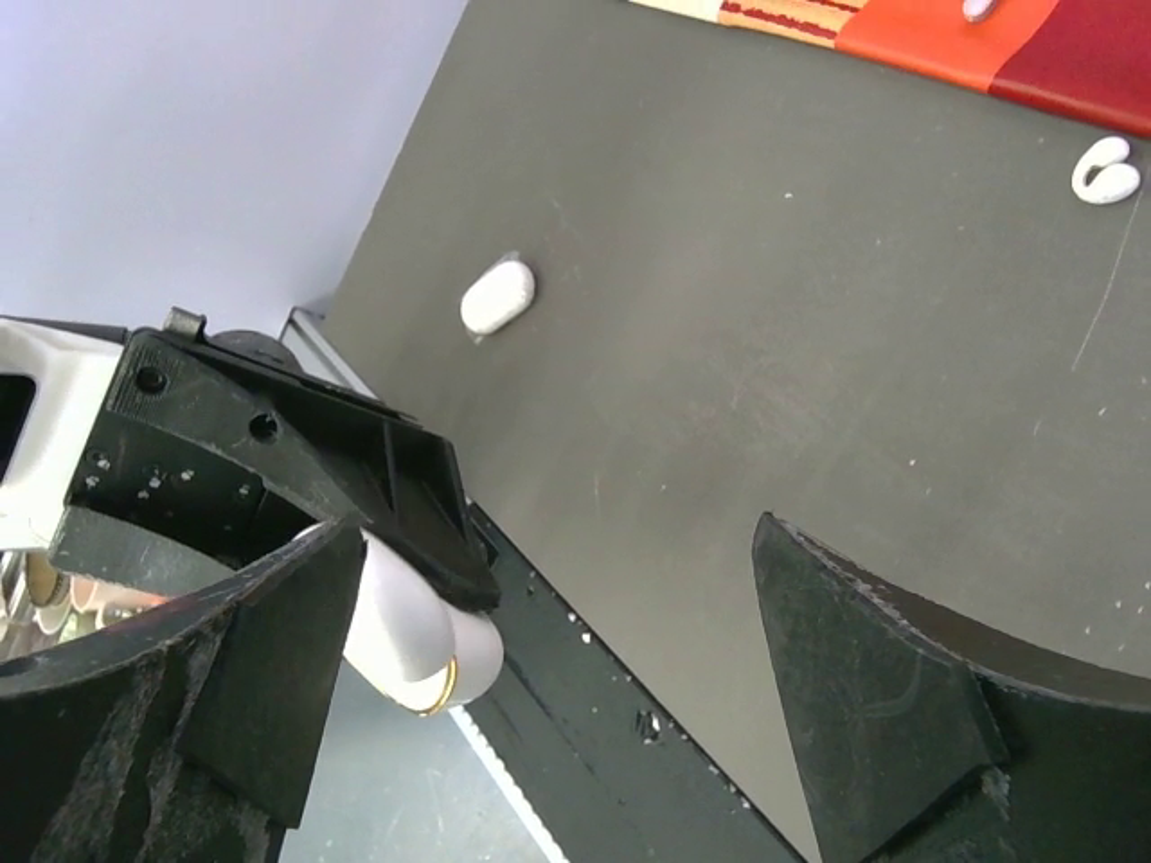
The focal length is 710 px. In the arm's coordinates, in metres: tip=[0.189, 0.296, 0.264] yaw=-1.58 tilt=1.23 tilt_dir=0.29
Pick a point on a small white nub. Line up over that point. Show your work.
Small white nub: pixel (500, 292)
Going straight down, the gripper lands at: (887, 580)
Offset right in the picture ≈ -0.241 m
Offset up in the picture ≈ 0.212 m
Picture right, in the arm's axes = (cos(yaw), sin(yaw)) = (cos(-1.58), sin(-1.58)) = (-0.009, -1.000)
Picture up, in the arm's axes = (-sin(yaw), cos(yaw)) = (1.000, -0.009)
Move = offset right * picture right + offset up * picture up = -0.241 * (-0.009, -1.000) + 0.212 * (1.000, -0.009) = (0.214, 0.239) m
Target = tip + move = (0.189, 0.296) + (0.214, 0.239) = (0.403, 0.535) m
Length of the move = sqrt(0.214^2 + 0.239^2) = 0.321 m
Lined up to begin with (within 0.02 m)? 0.321 >= 0.02, so no
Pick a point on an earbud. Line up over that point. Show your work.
Earbud: pixel (1117, 180)
Going straight down, the gripper lands at: (887, 580)
Offset right in the picture ≈ 0.115 m
Offset up in the picture ≈ 0.163 m
Picture right, in the arm's axes = (cos(yaw), sin(yaw)) = (cos(-1.58), sin(-1.58)) = (-0.009, -1.000)
Picture up, in the arm's axes = (-sin(yaw), cos(yaw)) = (1.000, -0.009)
Move = offset right * picture right + offset up * picture up = 0.115 * (-0.009, -1.000) + 0.163 * (1.000, -0.009) = (0.162, -0.116) m
Target = tip + move = (0.189, 0.296) + (0.162, -0.116) = (0.351, 0.180) m
Length of the move = sqrt(0.162^2 + (-0.116)^2) = 0.199 m
Lined up to begin with (within 0.02 m)? 0.199 >= 0.02, so no
